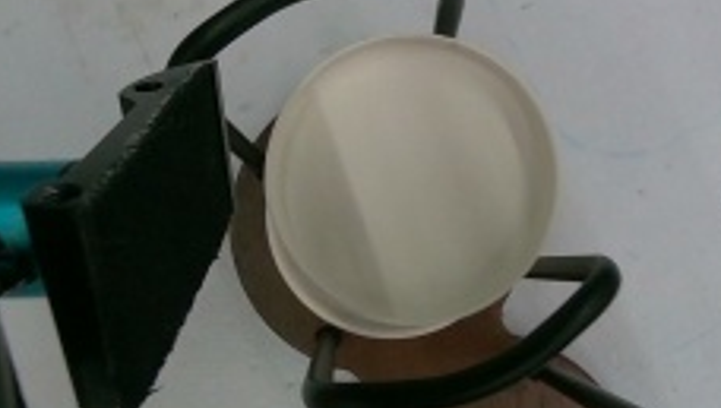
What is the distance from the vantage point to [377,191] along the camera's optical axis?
126 millimetres

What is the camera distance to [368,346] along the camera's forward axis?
24.6 centimetres

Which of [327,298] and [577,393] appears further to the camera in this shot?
[577,393]

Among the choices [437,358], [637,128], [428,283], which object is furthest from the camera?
[637,128]

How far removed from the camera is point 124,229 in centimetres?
8.1

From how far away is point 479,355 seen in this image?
0.245 metres

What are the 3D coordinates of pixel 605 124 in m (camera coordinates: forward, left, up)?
(0.267, -0.098, 0.032)

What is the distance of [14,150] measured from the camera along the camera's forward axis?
0.265 meters

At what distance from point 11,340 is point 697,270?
25.4 cm

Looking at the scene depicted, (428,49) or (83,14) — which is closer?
(428,49)

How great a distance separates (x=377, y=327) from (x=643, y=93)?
0.193 metres

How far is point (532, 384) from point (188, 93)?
0.188 m

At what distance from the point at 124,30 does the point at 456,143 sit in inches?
7.44

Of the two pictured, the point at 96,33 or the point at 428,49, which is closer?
the point at 428,49

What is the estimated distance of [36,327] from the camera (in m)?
0.258

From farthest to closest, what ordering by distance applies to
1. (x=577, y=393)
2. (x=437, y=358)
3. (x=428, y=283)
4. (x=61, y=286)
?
(x=437, y=358) > (x=577, y=393) > (x=428, y=283) > (x=61, y=286)

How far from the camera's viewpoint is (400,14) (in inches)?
10.68

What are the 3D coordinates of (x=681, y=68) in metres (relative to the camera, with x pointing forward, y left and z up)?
(0.269, -0.133, 0.056)

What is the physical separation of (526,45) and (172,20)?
141 mm

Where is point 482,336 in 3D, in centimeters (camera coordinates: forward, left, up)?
(24.6, -4.4, -4.7)

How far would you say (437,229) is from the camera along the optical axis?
0.409 feet

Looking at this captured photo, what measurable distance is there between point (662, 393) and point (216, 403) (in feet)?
0.536

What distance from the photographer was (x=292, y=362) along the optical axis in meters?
0.257
